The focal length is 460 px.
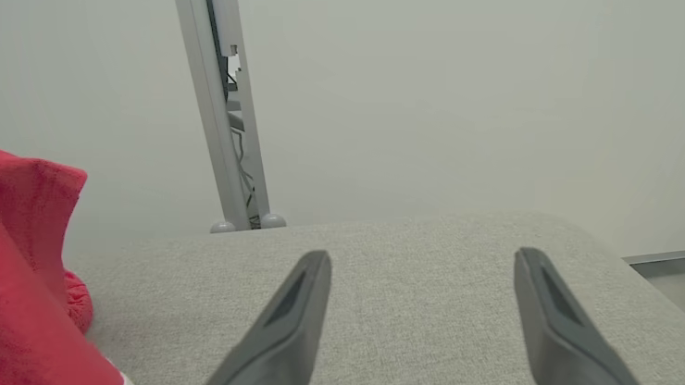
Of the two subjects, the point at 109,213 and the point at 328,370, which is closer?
the point at 328,370

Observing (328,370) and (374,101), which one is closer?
(328,370)

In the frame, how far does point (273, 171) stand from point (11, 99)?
33.5 centimetres

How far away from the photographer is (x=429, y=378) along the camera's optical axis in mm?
257

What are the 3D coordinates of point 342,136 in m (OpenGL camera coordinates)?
(0.002, 0.085, -0.713)

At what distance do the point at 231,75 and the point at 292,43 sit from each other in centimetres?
9.6

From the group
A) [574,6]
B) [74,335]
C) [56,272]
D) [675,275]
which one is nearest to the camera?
[74,335]

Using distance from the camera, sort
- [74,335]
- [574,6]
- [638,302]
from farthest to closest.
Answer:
[574,6]
[638,302]
[74,335]

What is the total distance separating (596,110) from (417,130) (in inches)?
11.95

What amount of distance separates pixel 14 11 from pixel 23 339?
55.9cm

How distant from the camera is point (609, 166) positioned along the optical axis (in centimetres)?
74.8

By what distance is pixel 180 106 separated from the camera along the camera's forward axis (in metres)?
0.68

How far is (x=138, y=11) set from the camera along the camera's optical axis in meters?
0.63

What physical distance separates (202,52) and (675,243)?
3.004 feet

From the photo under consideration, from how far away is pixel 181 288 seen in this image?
1.170ft

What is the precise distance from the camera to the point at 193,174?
713mm

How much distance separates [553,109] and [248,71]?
1.538ft

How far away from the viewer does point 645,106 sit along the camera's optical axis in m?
0.71

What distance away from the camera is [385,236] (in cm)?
42.9

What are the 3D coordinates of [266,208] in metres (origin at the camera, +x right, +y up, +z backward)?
(-0.119, -0.027, -0.756)

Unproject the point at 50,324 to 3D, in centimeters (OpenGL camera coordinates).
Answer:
(-12.5, -5.8, -21.3)

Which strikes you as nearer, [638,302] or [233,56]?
[638,302]

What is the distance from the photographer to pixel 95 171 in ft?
2.28
